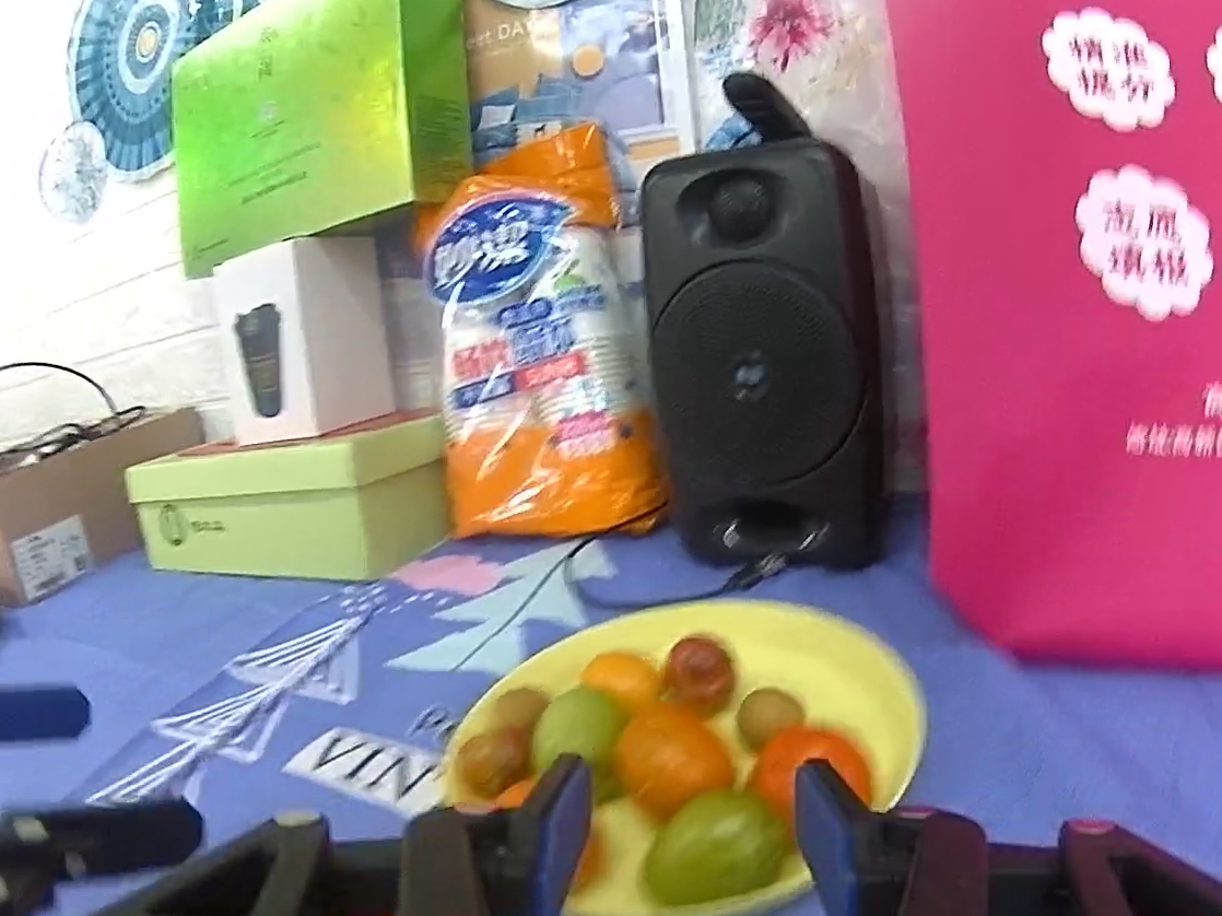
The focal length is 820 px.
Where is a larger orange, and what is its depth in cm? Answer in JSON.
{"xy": [670, 755], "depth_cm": 26.1}
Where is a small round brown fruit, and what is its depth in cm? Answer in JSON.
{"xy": [767, 712], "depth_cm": 29.5}
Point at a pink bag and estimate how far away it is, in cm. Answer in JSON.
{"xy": [1211, 356], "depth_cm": 29.4}
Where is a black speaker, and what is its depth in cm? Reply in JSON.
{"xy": [762, 302], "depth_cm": 39.6}
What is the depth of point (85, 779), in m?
0.32
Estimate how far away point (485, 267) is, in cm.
49.2
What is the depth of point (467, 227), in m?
0.49
